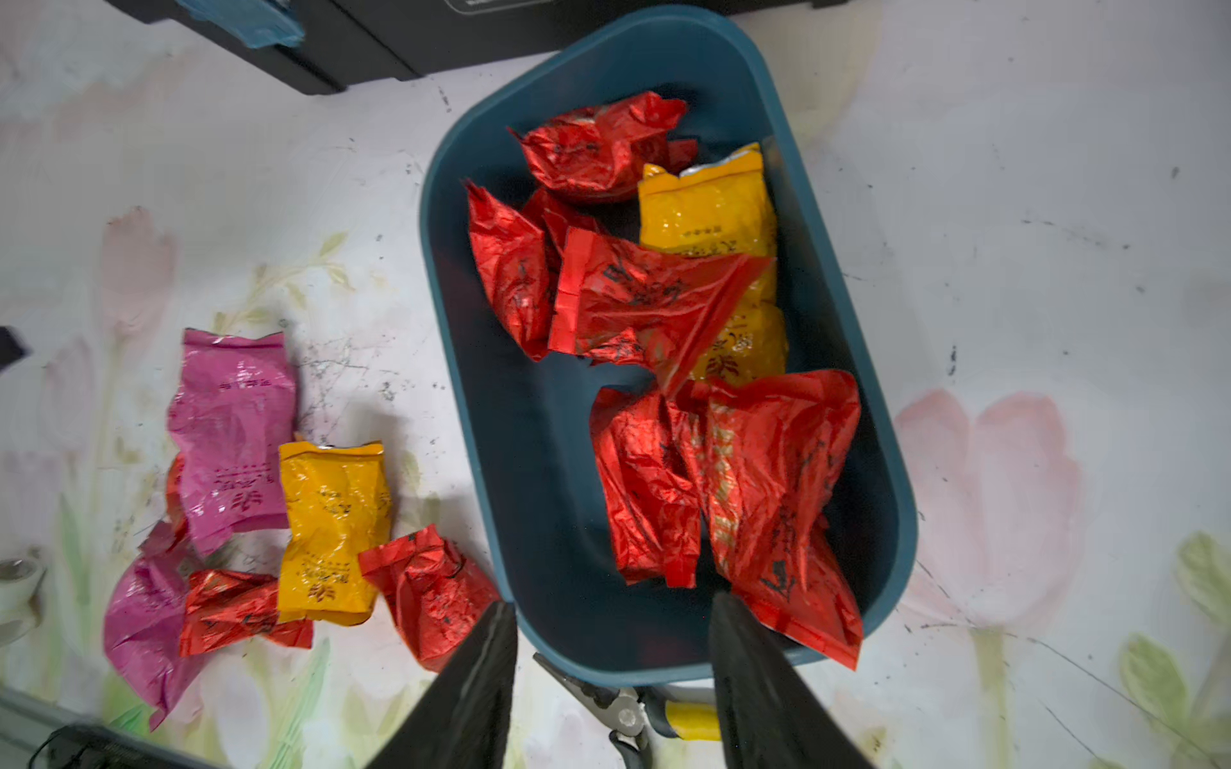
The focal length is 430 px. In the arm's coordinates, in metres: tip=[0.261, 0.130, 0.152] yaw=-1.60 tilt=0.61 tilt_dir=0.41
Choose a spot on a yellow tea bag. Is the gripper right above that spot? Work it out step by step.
Yellow tea bag: pixel (335, 487)
Spot straight below the gripper: (677, 515)
Gap right in the picture ≈ -0.206 m
Gap up in the picture ≈ 0.000 m
Picture right, in the arm's axes = (cos(yaw), sin(yaw)) = (cos(-1.60), sin(-1.60)) = (-0.029, -1.000)
Picture up, in the arm's axes = (-sin(yaw), cos(yaw)) = (1.000, -0.029)
Move = gap right · picture right + gap up · picture up = -0.206 · (-0.029, -1.000) + 0.000 · (1.000, -0.029) = (0.006, 0.206) m
Target = tip + move = (0.261, 0.130) + (0.006, 0.206) = (0.267, 0.336) m
Length of the move = √(0.006² + 0.206²) = 0.206 m
Lined up (within 0.02 m)? 0.206 ≥ 0.02, so no
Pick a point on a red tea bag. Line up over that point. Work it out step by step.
Red tea bag: pixel (587, 150)
Spot straight below the gripper: (677, 515)
Gap right in the picture ≈ -0.039 m
Gap up in the picture ≈ 0.157 m
Picture right, in the arm's axes = (cos(yaw), sin(yaw)) = (cos(-1.60), sin(-1.60)) = (-0.029, -1.000)
Picture up, in the arm's axes = (-sin(yaw), cos(yaw)) = (1.000, -0.029)
Move = gap right · picture right + gap up · picture up = -0.039 · (-0.029, -1.000) + 0.157 · (1.000, -0.029) = (0.158, 0.034) m
Target = tip + move = (0.261, 0.130) + (0.158, 0.034) = (0.419, 0.164) m
Length of the move = √(0.158² + 0.034²) = 0.162 m
Lined up before the move (within 0.02 m)? 0.162 ≥ 0.02, so no
